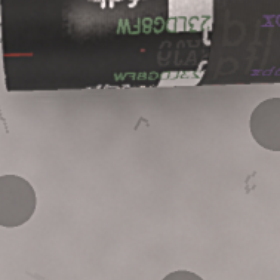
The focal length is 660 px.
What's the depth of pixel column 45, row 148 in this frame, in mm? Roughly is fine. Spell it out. One hundred fifty-seven millimetres
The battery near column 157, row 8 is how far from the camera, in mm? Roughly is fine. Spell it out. One hundred twenty-nine millimetres
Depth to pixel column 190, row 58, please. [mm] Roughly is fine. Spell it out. One hundred thirty-five millimetres
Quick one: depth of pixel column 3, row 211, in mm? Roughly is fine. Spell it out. One hundred fifty-five millimetres
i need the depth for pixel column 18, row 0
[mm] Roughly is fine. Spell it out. One hundred twenty-five millimetres
